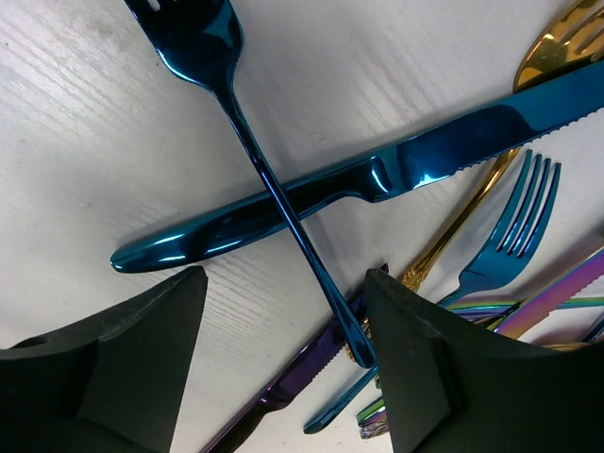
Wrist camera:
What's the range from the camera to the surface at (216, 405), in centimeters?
21.4
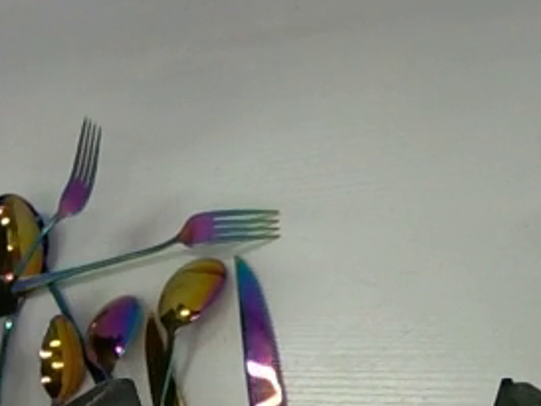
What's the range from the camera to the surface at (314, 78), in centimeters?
51.6
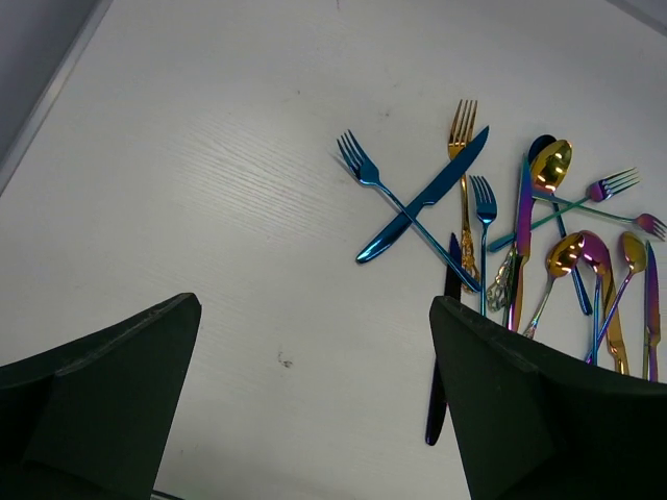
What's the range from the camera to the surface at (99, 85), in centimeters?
37.5
